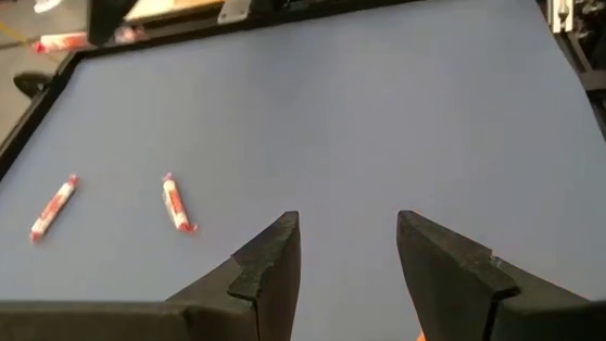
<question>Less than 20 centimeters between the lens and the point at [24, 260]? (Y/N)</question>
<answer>N</answer>
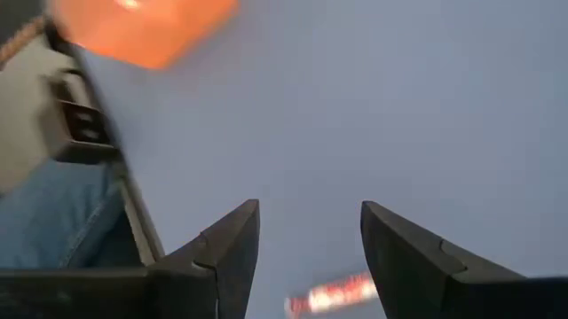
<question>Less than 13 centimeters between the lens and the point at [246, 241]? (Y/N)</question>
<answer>Y</answer>
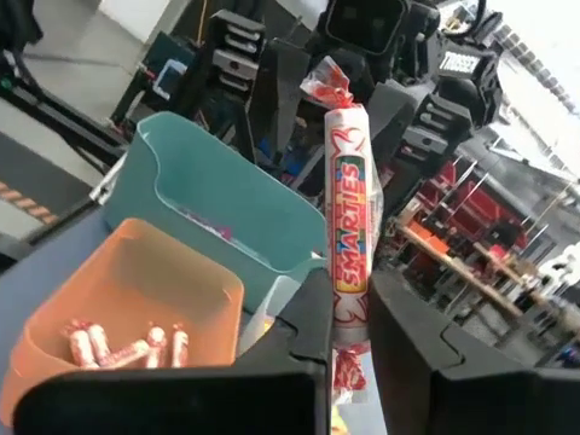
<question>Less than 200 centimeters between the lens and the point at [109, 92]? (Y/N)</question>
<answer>N</answer>
